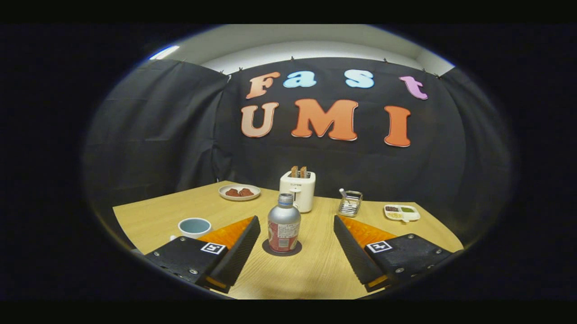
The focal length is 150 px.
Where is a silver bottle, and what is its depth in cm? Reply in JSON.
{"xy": [284, 223], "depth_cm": 26.5}
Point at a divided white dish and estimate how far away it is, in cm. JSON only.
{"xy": [401, 213], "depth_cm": 48.5}
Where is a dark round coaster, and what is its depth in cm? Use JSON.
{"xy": [282, 253], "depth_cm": 30.3}
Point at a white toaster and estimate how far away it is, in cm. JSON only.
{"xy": [298, 189], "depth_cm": 53.1}
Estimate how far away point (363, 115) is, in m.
0.676
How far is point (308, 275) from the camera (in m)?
0.227
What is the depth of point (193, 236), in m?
0.218
